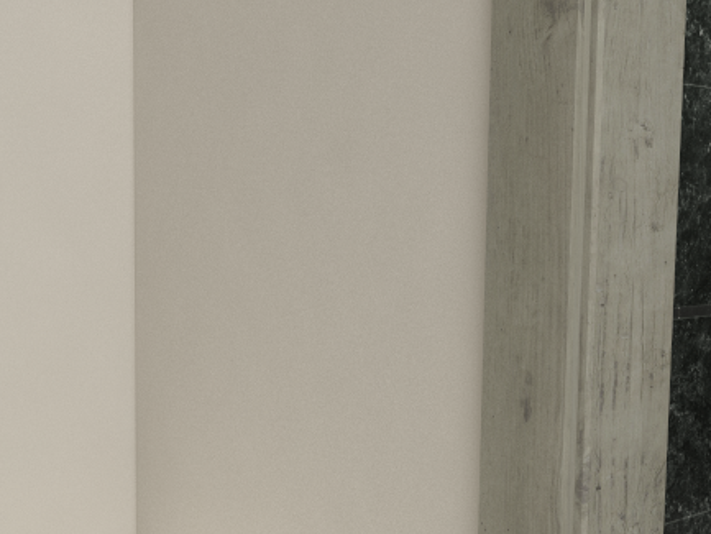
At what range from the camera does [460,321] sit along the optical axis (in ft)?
5.65

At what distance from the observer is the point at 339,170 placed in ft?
6.34

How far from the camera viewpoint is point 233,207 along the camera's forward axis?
216 centimetres

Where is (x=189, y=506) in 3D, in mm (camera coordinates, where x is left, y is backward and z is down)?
(249, -2312, 371)

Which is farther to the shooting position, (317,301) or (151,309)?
(151,309)

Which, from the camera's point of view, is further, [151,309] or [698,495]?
[698,495]

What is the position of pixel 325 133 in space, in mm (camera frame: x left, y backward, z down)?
(34, -1955, -173)

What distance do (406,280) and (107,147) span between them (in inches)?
29.6

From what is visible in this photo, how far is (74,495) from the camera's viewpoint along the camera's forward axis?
2392 mm

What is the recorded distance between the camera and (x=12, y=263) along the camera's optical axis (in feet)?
7.55

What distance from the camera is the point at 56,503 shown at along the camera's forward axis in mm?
2371

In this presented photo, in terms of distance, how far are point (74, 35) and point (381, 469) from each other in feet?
2.90

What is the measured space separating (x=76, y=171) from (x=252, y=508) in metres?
0.60

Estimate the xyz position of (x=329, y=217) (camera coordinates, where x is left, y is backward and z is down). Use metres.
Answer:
(0.03, -1.95, -0.06)

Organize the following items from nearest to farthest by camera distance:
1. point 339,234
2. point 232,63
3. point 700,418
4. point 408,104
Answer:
point 408,104
point 339,234
point 232,63
point 700,418

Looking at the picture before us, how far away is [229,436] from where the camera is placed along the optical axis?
220 centimetres

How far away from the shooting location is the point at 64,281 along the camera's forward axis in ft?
7.73

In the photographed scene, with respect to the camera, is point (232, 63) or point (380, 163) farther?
point (232, 63)

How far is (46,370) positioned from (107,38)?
1.70 feet

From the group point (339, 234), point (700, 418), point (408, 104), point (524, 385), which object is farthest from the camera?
point (700, 418)

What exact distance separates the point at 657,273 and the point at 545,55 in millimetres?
272

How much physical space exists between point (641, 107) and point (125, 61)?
43.1 inches

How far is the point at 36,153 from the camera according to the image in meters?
2.31
